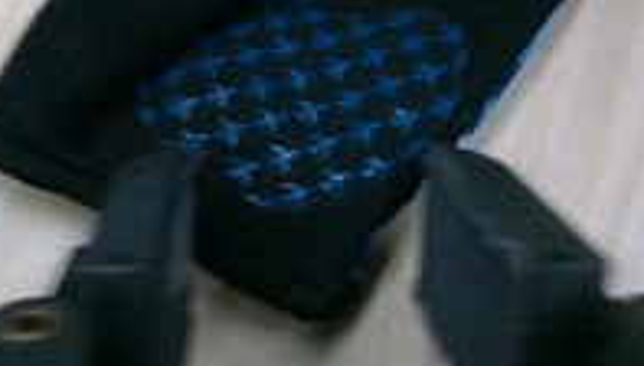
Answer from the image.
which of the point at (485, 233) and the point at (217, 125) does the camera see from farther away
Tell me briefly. The point at (217, 125) is further away.
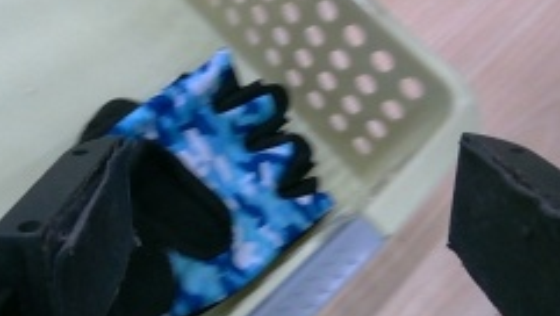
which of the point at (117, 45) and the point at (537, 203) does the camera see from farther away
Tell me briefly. The point at (117, 45) is further away.
